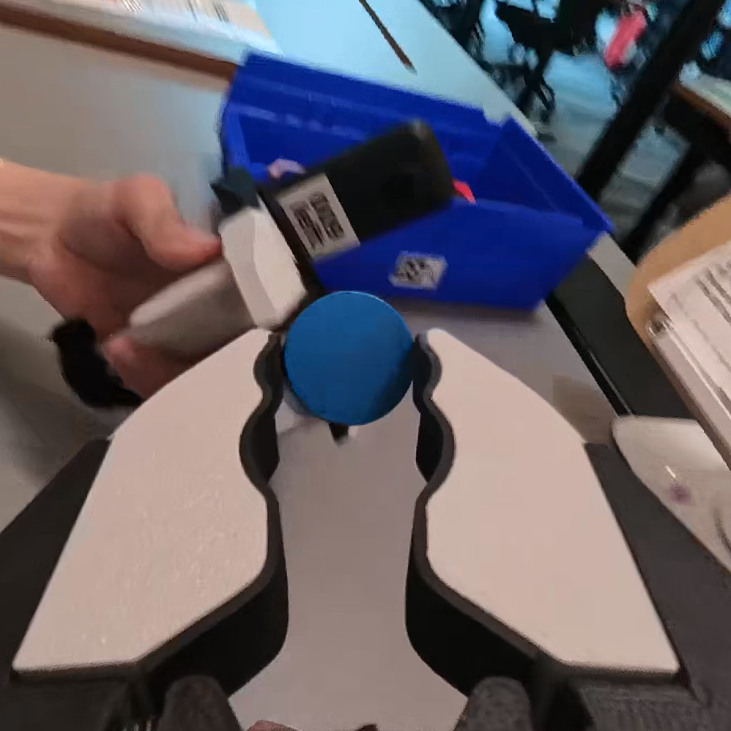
Q: Which sits closer to the camera, the surface at (329, 56) or the surface at (690, 121), in this frame?
A: surface at (329, 56)
Q: depth of the surface at (295, 505)
Measure in millimetres. Leave out the unit.
A: 321
Q: How far apart, point to point, are the surface at (496, 603) and the surface at (3, 652)? Measure in millimetres. Leave out the unit.
A: 55
